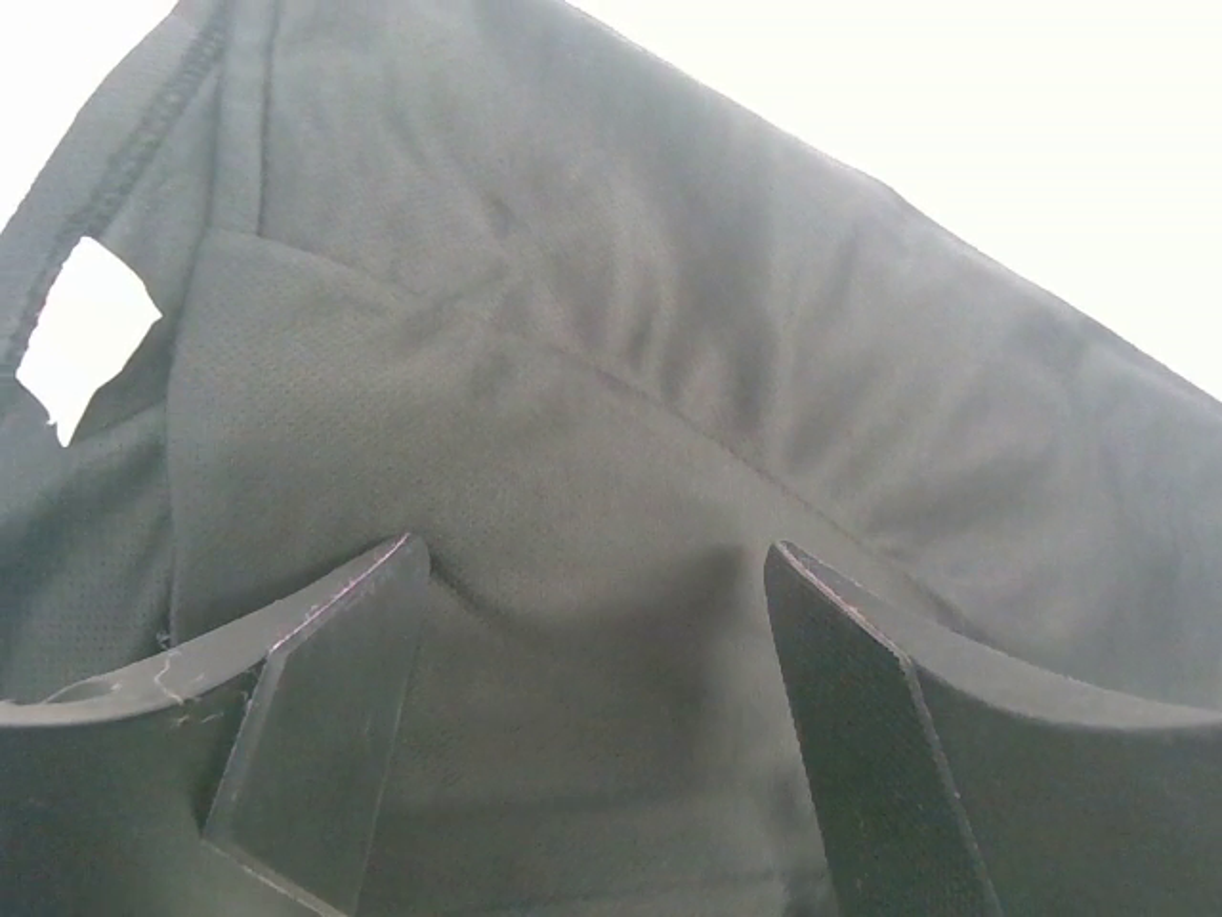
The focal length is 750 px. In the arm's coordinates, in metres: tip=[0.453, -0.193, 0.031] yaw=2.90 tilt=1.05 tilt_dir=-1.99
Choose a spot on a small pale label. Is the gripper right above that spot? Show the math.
Small pale label: pixel (100, 314)
Where the gripper would land: (576, 557)
Error right in the picture: about -0.093 m
Error up in the picture: about 0.044 m
Picture right, in the arm's axes = (cos(yaw), sin(yaw)) = (cos(2.90), sin(2.90)) = (-0.971, 0.239)
Picture up, in the arm's axes = (-sin(yaw), cos(yaw)) = (-0.239, -0.971)
Move = error right * picture right + error up * picture up = -0.093 * (-0.971, 0.239) + 0.044 * (-0.239, -0.971) = (0.080, -0.065) m
New position = tip + move = (0.453, -0.193) + (0.080, -0.065) = (0.533, -0.258) m
Distance to move = sqrt(0.080^2 + (-0.065)^2) = 0.103 m
Lined up (within 0.02 m)? 0.103 >= 0.02, so no
